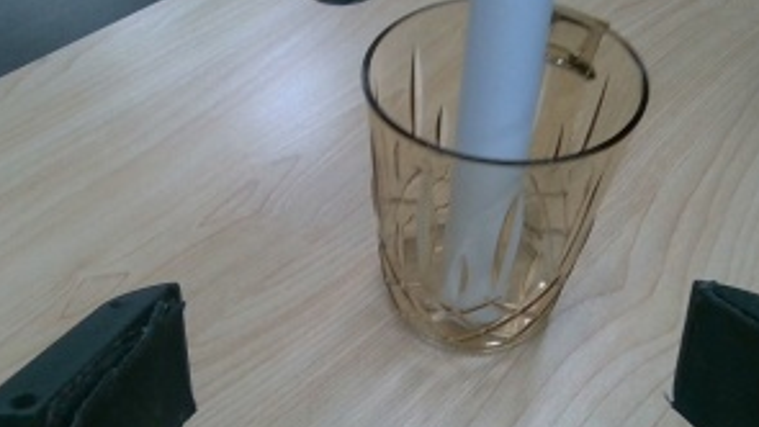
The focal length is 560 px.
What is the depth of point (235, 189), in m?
0.27
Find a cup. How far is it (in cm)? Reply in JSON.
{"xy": [593, 104], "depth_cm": 17.5}
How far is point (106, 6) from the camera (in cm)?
153.4
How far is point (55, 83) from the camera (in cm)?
32.7
